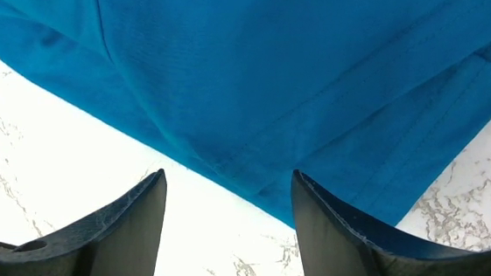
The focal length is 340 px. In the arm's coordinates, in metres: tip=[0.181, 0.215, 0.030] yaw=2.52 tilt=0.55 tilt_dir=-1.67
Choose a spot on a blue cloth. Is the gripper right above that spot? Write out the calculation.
Blue cloth: at (340, 52)
Spot straight below the gripper: (236, 165)
Offset right in the image ≈ 0.041 m
Offset up in the image ≈ 0.055 m
Image right, in the arm's axes = (cos(yaw), sin(yaw)) = (cos(2.52), sin(2.52)) = (-0.813, 0.582)
Image up, in the arm's axes = (-sin(yaw), cos(yaw)) = (-0.582, -0.813)
Move = offset right · image right + offset up · image up = 0.041 · (-0.813, 0.582) + 0.055 · (-0.582, -0.813) = (-0.065, -0.021) m
New position = tip + move = (0.181, 0.215) + (-0.065, -0.021) = (0.116, 0.194) m
Distance to move = √((-0.065)² + (-0.021)²) = 0.068 m
Lined up (within 0.02 m)? 0.068 ≥ 0.02, so no
